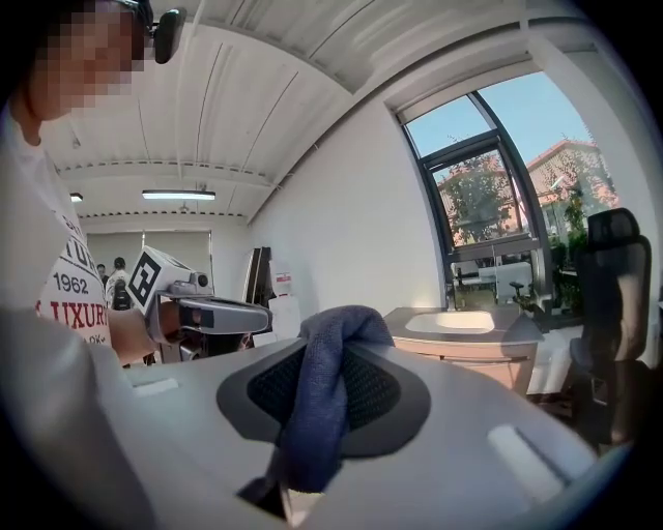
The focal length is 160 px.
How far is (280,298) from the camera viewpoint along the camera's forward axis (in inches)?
74.91

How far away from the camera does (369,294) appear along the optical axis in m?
1.400

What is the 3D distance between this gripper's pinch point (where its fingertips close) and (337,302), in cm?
166.6

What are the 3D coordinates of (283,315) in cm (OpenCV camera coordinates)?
(-57.2, 65.1, 184.2)

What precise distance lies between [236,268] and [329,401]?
4.272 metres

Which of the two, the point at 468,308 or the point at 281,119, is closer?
the point at 468,308

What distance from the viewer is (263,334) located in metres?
1.809

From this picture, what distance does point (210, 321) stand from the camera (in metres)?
0.137

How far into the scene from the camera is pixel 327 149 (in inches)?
66.98

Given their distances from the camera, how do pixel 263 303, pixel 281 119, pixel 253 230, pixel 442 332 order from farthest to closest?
1. pixel 253 230
2. pixel 263 303
3. pixel 281 119
4. pixel 442 332

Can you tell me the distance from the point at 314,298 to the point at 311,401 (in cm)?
201.3

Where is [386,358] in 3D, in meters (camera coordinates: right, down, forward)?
(0.030, 0.051, 0.073)

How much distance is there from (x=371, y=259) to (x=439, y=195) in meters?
0.845

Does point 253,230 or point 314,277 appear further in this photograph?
point 253,230

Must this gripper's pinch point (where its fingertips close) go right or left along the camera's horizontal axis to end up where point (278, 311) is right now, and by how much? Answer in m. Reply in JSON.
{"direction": "left", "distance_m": 0.637}

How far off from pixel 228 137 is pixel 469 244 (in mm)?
2822

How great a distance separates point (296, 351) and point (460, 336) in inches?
30.10

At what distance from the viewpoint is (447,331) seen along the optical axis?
59.9 cm

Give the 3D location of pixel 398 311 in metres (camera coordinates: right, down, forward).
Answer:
(0.507, 0.361, 1.083)

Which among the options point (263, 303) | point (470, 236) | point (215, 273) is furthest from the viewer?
point (215, 273)

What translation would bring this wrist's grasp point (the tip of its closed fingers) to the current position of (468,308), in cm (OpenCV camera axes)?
(86.1, 23.4, 65.4)

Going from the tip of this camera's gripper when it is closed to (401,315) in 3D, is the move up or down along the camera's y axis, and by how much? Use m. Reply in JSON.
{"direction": "down", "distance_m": 0.306}

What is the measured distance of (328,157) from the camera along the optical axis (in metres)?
1.695

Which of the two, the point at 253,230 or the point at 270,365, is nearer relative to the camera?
the point at 270,365

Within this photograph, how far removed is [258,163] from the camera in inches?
83.64

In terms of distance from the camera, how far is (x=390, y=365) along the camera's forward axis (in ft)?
0.218

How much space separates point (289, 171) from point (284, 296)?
6.628ft
